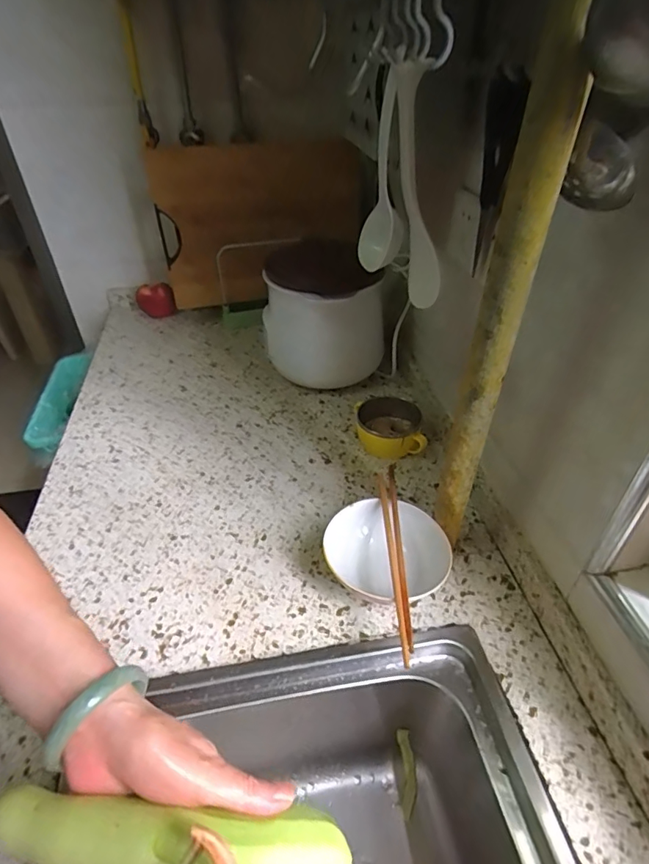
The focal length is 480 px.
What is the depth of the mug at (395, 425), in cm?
72.8
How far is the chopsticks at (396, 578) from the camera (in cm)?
51.4
